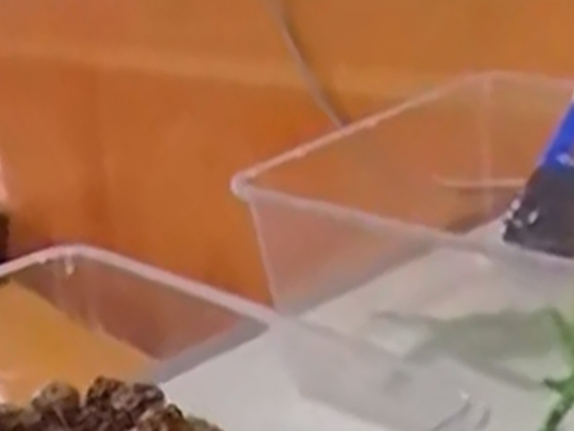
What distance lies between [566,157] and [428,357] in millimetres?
255

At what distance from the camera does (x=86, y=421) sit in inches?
22.87

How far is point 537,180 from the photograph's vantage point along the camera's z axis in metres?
0.908

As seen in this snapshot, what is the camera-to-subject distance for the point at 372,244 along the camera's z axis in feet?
2.889

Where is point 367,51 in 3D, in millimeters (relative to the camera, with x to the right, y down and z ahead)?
(94, -193, 1330)

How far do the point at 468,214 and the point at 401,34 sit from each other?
437 millimetres

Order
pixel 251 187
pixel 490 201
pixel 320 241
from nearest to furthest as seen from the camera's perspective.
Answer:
pixel 251 187 < pixel 320 241 < pixel 490 201

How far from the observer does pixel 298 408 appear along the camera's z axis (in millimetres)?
724

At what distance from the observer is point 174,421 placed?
526 mm

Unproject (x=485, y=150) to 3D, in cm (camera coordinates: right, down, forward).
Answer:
(15.7, -5.2, 91.1)

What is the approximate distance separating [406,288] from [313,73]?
1.625ft

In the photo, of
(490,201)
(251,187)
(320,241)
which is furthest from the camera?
(490,201)

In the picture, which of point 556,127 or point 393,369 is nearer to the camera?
point 393,369

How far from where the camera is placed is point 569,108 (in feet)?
3.142

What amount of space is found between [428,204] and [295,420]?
0.792 ft

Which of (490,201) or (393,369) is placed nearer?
(393,369)

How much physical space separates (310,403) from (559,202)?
299mm

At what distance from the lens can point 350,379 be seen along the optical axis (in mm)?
739

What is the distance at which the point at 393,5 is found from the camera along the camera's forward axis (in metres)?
1.301

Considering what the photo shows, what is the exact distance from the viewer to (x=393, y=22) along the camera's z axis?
1.312 metres

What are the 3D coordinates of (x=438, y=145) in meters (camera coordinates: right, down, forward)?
(0.114, -0.053, 0.867)

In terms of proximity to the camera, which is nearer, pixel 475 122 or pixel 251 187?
pixel 251 187

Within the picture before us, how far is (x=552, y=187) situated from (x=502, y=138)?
0.055 meters
